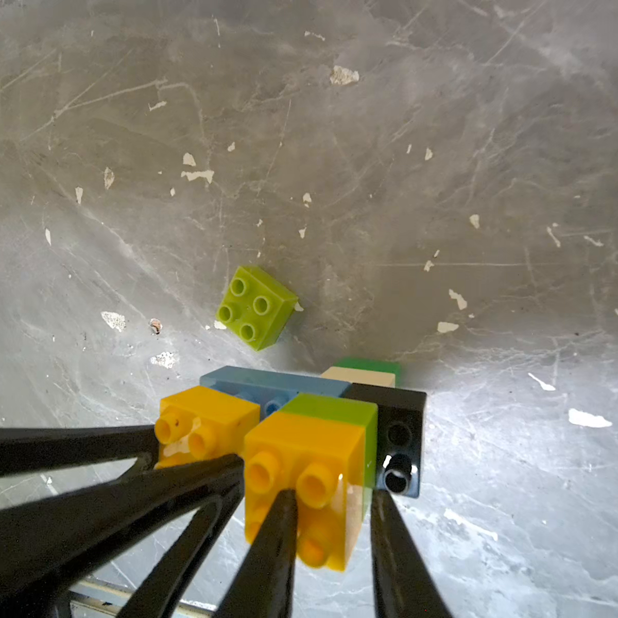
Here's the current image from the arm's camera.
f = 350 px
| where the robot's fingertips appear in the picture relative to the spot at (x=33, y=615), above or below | above |
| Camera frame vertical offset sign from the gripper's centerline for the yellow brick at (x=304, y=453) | up |
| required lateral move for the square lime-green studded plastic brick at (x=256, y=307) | left |
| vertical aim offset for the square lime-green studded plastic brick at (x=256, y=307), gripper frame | up 0.9 cm |
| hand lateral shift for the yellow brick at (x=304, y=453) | left 0.7 cm |
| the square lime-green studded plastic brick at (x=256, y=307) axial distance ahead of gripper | 9.7 cm |
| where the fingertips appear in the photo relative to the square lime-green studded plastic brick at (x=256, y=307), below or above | below |
